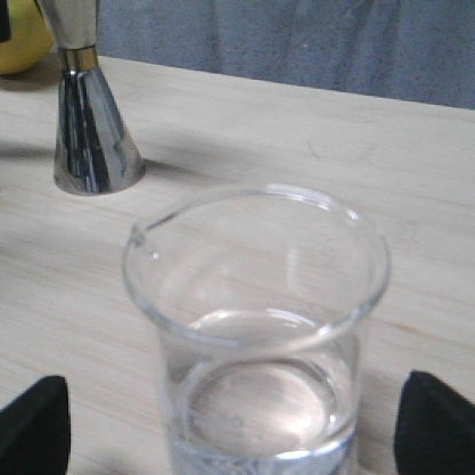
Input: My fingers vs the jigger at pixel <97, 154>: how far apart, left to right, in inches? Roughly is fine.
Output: left: 2in
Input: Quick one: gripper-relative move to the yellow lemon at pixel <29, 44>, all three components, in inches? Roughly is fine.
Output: left: 5in / up: 3in / forward: 10in
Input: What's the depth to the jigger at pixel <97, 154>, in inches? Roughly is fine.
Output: 9in
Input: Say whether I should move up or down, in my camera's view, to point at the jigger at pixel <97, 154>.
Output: up
